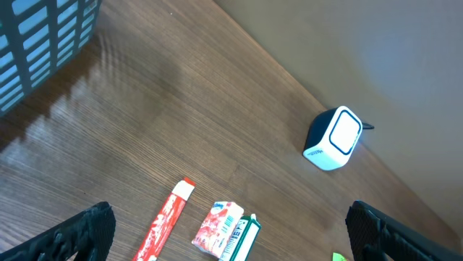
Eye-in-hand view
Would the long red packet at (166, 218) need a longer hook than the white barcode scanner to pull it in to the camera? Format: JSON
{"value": "no"}
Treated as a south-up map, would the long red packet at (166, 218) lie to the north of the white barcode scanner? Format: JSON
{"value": "yes"}
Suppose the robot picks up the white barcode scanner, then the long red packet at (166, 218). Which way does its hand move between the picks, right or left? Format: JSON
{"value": "left"}
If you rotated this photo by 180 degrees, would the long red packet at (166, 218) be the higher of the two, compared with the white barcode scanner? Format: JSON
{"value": "yes"}
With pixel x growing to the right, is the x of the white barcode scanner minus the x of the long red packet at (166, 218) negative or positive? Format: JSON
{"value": "positive"}
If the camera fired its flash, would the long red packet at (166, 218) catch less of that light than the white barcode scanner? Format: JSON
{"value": "no"}
